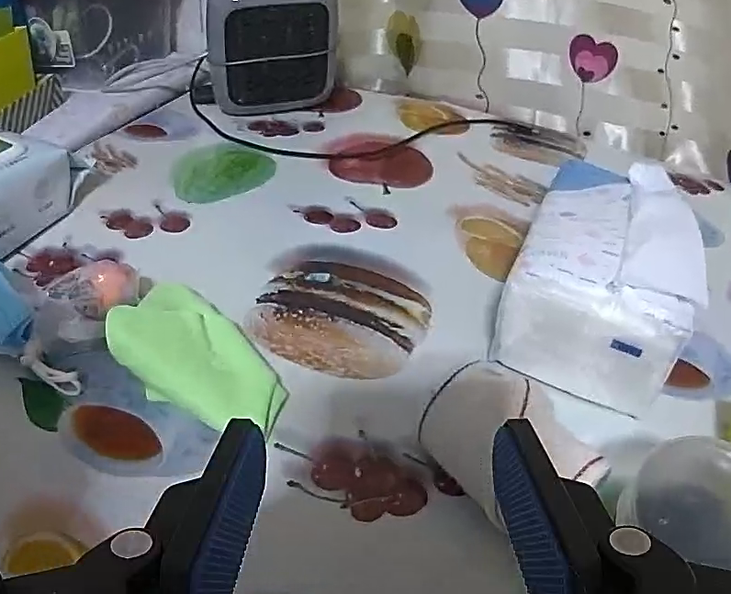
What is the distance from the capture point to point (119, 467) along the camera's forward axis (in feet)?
0.714

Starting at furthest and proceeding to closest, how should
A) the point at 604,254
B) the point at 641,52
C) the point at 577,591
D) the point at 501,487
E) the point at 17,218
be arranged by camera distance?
1. the point at 641,52
2. the point at 17,218
3. the point at 604,254
4. the point at 501,487
5. the point at 577,591

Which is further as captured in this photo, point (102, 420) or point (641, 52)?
point (641, 52)

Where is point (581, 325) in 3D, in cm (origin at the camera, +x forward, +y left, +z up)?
(23.3, -9.4, -1.2)

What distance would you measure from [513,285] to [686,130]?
0.402 metres

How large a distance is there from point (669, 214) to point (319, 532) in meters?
0.219

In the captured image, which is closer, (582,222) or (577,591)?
(577,591)

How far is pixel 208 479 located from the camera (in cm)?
9.5

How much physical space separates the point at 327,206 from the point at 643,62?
1.162 ft

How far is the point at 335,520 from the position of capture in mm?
208

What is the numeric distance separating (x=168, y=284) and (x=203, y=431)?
89mm

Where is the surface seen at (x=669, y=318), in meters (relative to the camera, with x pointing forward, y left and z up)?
(0.215, -0.128, -0.009)

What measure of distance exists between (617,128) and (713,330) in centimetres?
28.6

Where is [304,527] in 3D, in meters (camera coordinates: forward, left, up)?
(0.205, 0.024, -0.089)

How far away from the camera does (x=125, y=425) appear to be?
235 mm

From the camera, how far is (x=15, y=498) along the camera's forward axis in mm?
199

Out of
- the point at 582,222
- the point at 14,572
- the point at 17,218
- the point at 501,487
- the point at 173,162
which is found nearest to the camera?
the point at 501,487

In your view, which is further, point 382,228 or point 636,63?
point 636,63

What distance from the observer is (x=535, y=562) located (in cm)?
8.5

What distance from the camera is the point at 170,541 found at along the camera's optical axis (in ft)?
0.256

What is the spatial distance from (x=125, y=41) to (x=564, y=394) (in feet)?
2.074

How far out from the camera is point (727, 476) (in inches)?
6.18

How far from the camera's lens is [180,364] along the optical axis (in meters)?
0.239
